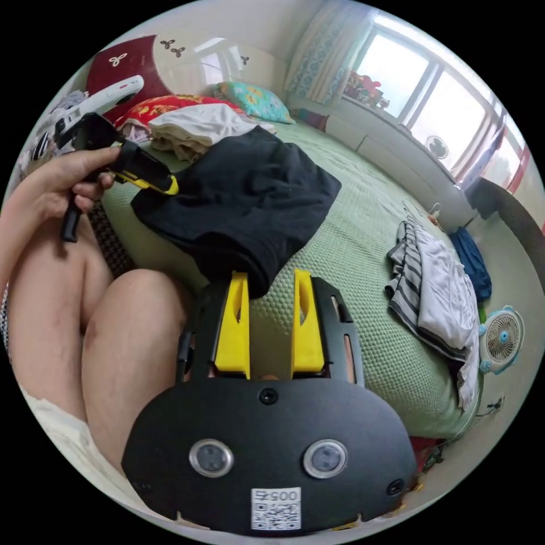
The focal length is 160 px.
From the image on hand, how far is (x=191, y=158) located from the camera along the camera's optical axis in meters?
0.25

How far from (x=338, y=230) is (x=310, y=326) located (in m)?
0.24

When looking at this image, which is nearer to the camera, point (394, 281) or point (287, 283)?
point (287, 283)

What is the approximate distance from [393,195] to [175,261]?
0.97 metres

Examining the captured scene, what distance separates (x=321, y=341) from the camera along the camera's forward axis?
0.227 ft

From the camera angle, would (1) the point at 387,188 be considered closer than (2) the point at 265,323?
No

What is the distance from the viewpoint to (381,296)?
214mm

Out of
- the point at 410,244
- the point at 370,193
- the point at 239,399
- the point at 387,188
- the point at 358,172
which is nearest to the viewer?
the point at 239,399

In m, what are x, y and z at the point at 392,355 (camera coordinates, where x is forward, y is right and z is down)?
(0.169, 0.165, 0.110)

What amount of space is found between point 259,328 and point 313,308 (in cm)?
9.6

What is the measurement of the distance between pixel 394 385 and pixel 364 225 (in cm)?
30.8

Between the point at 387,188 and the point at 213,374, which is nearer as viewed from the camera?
the point at 213,374

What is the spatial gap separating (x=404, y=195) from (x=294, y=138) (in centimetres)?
82.0

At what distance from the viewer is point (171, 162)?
0.826 ft

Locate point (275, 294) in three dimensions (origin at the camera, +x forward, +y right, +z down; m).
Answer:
(0.173, 0.001, 0.020)

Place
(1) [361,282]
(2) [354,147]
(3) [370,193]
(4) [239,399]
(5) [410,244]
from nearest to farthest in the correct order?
(4) [239,399], (1) [361,282], (5) [410,244], (3) [370,193], (2) [354,147]

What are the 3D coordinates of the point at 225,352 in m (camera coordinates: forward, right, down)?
(0.063, -0.022, 0.034)

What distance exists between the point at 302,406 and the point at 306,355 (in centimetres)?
2.4

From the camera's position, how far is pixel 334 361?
60 millimetres

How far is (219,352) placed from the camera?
0.207 feet

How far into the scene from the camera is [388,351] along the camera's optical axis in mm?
171

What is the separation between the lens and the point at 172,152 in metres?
0.27

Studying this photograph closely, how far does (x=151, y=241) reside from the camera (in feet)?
0.62
